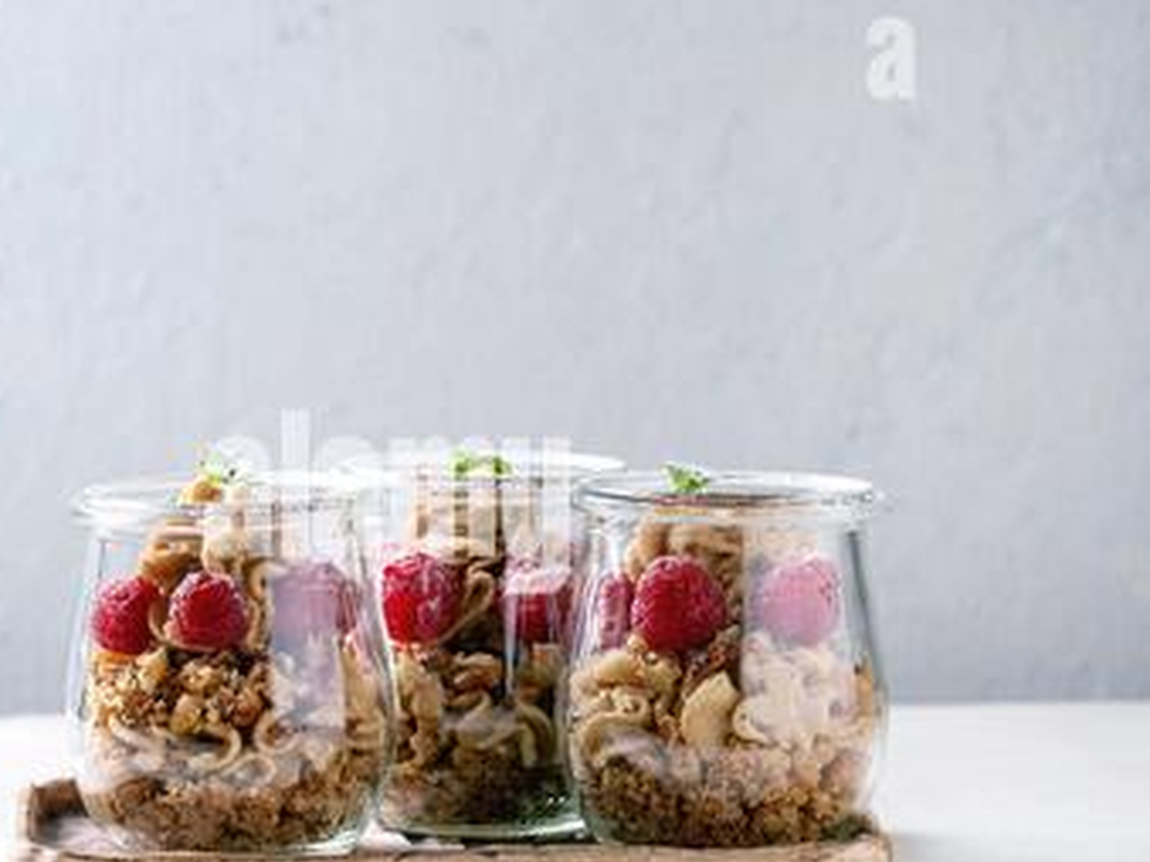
<question>How far away does the red raspberry at (676, 605) sit from the point where this was shot? Reply in plain English.</question>
<answer>Measured from the camera, the red raspberry at (676, 605) is 102.6 centimetres away.</answer>
<question>Looking at this photo, what's the depth of the layered dessert at (232, 694)? Reply in plain English.</question>
<answer>From where the picture was taken, the layered dessert at (232, 694) is about 102.7 centimetres away.</answer>
<question>How far from the camera would you say the jar rim at (734, 493) is? Reply in plain English.</question>
<answer>Relative to the camera, the jar rim at (734, 493) sits at a depth of 105.5 centimetres.</answer>
